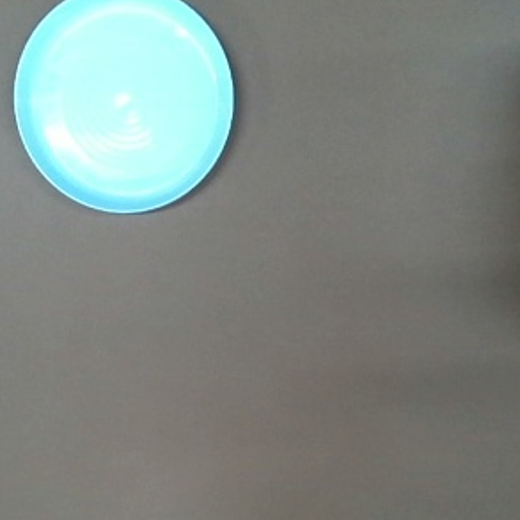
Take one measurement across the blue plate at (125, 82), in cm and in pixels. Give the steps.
Physical span: about 18.4 cm
Edges: (15, 98), (233, 98)
Span in the image = 233 - 15 = 218 px
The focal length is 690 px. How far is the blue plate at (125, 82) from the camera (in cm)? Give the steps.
Depth = focal length * physical span / span in the image = 690 * 18.4 / 218 = 58.2 cm
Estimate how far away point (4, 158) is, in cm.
60.4
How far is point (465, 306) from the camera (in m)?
0.610
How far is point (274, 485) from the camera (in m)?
0.649
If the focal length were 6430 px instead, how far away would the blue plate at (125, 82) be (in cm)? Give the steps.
Depth = focal length * physical span / span in the image = 6430 * 18.4 / 218 = 542.7 cm
